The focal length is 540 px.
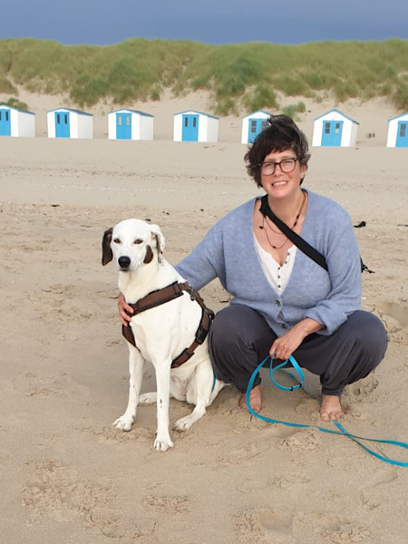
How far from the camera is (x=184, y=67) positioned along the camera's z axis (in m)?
45.0

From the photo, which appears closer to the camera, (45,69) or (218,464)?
(218,464)

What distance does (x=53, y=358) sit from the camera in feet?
12.9

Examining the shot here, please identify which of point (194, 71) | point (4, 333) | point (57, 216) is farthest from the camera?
point (194, 71)

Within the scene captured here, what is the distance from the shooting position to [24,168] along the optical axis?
15.4m

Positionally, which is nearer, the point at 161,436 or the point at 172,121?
the point at 161,436

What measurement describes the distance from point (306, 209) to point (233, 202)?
7755 millimetres

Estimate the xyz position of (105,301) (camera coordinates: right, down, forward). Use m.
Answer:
(-0.92, 0.28, 5.02)

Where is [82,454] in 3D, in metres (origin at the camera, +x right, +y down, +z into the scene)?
(-0.63, 0.95, 2.78)

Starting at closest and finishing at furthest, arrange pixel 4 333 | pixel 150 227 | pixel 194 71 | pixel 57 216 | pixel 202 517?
pixel 202 517, pixel 150 227, pixel 4 333, pixel 57 216, pixel 194 71

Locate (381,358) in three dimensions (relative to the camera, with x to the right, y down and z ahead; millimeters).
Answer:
(1012, 494, 3068)

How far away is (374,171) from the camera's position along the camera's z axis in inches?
604

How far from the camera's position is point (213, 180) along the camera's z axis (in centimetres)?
1364

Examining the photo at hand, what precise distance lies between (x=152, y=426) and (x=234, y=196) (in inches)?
344

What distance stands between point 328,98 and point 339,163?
2241 cm

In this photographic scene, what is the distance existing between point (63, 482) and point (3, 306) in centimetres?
259

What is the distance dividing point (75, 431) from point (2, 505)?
0.67m

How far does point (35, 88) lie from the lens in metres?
42.0

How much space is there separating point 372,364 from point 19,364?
2377mm

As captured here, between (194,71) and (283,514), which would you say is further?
(194,71)

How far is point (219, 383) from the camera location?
335 centimetres

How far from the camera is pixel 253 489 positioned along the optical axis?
254 centimetres

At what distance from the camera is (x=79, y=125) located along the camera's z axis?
27.8 metres
